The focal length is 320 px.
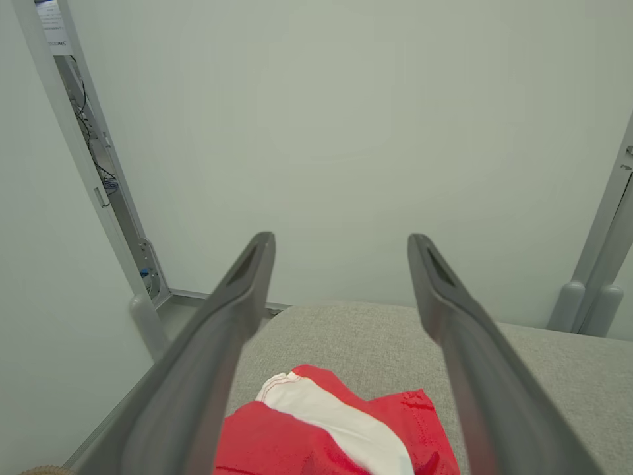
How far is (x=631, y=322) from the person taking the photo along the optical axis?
582mm

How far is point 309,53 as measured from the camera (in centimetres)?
52.0

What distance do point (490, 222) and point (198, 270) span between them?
70.2cm

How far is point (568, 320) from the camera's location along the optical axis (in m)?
0.611

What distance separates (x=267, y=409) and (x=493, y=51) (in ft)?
1.756

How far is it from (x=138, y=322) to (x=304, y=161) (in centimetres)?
43.8

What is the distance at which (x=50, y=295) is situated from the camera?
47.0 cm

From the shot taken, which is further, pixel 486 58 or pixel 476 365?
pixel 486 58

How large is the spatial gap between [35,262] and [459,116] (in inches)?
26.04

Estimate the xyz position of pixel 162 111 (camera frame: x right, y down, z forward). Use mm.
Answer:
(-312, -256, 653)

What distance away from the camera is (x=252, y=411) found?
227 millimetres

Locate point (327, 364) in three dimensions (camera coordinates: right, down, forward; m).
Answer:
(0.011, 0.127, 0.326)

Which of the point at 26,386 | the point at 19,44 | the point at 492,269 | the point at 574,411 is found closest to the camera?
the point at 574,411

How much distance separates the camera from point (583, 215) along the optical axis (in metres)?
0.516

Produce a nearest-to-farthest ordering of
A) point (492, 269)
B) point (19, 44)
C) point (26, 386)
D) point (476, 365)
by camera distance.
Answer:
point (476, 365) < point (19, 44) < point (26, 386) < point (492, 269)

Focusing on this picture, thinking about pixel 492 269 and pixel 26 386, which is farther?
pixel 492 269

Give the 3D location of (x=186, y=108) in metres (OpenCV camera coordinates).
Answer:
(-0.255, -0.255, 0.634)

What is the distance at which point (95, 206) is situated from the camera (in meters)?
0.520

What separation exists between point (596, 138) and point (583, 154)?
1.07 inches

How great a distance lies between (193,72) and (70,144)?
24.7 cm

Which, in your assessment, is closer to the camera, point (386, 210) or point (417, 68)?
point (417, 68)

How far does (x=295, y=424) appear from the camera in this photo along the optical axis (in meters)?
0.189

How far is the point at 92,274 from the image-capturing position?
1.730 feet
